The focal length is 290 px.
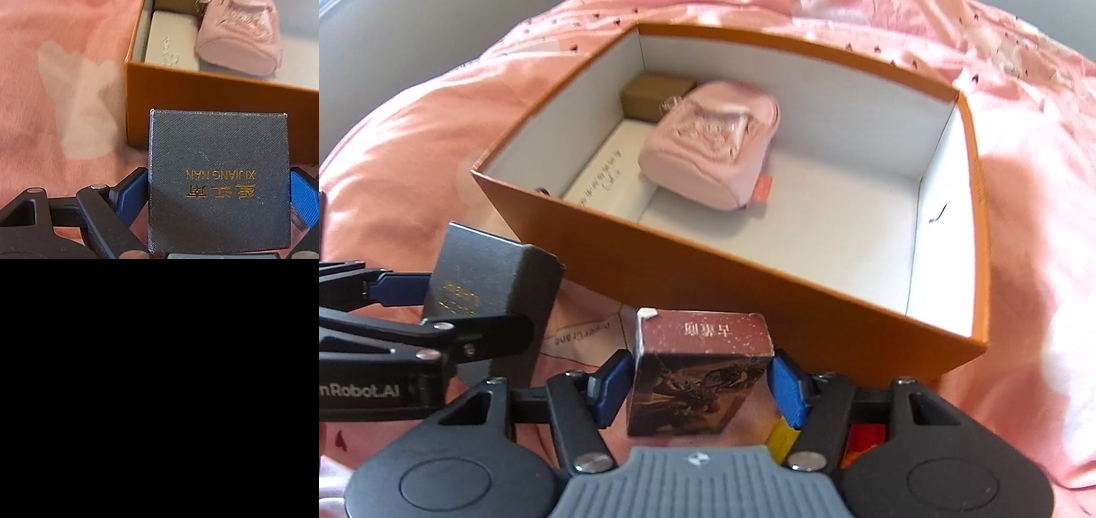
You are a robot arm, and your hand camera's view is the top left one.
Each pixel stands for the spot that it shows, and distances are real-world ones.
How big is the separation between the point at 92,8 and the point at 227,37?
159mm

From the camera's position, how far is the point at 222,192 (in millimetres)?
134

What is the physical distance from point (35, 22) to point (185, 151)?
173mm

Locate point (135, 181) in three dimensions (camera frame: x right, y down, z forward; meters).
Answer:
(-0.011, 0.023, 0.128)

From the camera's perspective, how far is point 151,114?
5.64 inches

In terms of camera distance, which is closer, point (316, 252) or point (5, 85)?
point (316, 252)

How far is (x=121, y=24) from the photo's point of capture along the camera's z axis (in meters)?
0.314

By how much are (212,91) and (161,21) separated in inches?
6.47

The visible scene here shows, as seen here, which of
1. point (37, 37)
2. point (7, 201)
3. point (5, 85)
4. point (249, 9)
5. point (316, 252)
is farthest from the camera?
point (249, 9)

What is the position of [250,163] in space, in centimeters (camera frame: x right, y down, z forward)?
(4.3, 1.7, 13.6)

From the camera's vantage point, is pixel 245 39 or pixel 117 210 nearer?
pixel 117 210

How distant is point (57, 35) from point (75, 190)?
135mm

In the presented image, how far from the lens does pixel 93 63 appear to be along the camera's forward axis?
277 mm

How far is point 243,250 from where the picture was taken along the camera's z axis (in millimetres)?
128

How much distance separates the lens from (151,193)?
0.446 feet

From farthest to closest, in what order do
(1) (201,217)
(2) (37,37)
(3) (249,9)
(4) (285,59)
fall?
(4) (285,59), (3) (249,9), (2) (37,37), (1) (201,217)

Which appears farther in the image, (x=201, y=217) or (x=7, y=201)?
(x=7, y=201)

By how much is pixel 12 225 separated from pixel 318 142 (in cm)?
23.8

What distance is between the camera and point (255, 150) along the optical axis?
5.39 inches

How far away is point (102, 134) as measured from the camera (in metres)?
0.239

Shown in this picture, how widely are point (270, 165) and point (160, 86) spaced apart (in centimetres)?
8.6

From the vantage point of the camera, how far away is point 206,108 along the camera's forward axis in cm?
20.1

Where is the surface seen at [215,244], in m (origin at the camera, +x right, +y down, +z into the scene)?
(0.024, 0.055, 0.129)
